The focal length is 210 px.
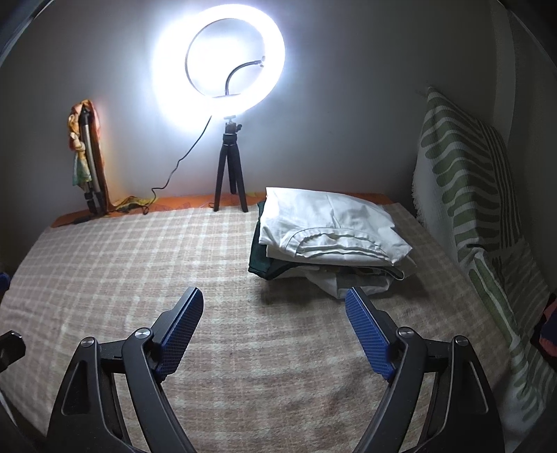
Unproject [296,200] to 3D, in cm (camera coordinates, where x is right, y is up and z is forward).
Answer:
(4.1, 5.7, 40.1)

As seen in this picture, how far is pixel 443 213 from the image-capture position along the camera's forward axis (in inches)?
18.12

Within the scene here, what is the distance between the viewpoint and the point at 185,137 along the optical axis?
1.491 ft

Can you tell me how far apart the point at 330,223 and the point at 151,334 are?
0.333 m

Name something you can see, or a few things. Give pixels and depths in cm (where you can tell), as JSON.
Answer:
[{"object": "lit ring light", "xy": [223, 52]}, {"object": "small black tripod", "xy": [233, 173], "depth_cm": 50.1}, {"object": "green-striped pillow", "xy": [470, 181]}]

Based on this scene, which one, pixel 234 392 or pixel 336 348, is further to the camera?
pixel 336 348

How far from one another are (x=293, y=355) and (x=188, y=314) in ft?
0.652

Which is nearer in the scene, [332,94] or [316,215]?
[316,215]

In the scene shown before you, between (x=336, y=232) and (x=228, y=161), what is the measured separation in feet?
0.944

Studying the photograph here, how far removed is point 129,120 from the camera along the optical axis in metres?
0.392

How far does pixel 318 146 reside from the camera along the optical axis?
52.4 centimetres

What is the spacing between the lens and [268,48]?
0.283 m

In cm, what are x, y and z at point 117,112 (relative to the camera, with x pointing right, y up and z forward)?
(-40.2, 30.1, 36.9)

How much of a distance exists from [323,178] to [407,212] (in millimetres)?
272

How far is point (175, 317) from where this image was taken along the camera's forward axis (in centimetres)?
8.2

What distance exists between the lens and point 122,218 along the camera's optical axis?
453mm

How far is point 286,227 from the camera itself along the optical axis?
32.2 cm

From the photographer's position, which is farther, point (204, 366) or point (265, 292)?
point (265, 292)
